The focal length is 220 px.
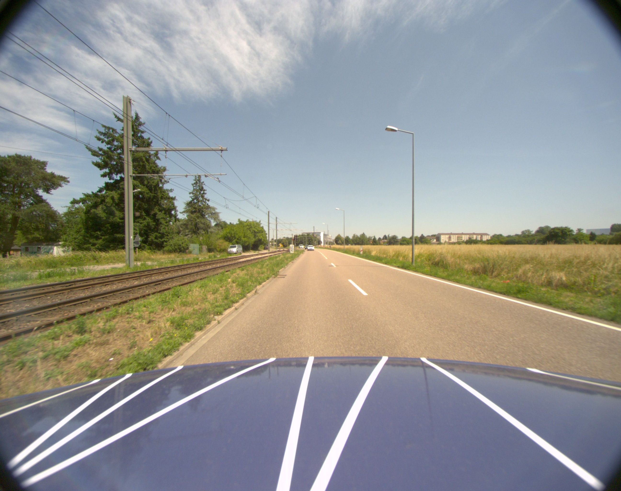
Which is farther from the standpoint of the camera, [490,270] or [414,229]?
[414,229]

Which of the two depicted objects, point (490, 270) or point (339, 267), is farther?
point (339, 267)

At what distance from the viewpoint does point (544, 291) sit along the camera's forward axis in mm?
6546

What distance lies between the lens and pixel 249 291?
7391mm

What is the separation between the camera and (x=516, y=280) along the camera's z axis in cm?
765

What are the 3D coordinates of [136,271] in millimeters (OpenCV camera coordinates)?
(-10602, 1442, 13214)

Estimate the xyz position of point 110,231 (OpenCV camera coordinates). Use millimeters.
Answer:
(-28597, -2327, 31017)

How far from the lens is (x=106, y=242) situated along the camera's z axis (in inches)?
1196

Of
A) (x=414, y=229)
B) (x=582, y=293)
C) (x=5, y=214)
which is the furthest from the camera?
(x=5, y=214)

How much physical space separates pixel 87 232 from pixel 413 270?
42.0 meters

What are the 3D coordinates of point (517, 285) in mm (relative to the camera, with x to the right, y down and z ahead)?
(7052, 1276, 7484)

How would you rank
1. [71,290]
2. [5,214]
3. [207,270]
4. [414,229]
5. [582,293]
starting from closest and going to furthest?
[582,293] → [71,290] → [414,229] → [207,270] → [5,214]

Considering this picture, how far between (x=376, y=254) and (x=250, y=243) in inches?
1633

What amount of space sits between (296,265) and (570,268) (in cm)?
1460

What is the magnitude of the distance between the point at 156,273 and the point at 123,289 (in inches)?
241

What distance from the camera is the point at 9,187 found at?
3209 centimetres

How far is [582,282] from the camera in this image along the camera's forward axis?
5842mm

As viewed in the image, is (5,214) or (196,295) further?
(5,214)

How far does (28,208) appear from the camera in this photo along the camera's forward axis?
1179 inches

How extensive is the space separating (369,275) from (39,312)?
1184cm

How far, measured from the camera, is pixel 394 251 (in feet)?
69.1

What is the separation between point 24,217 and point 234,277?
4023 centimetres

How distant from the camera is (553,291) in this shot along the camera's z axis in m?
6.34
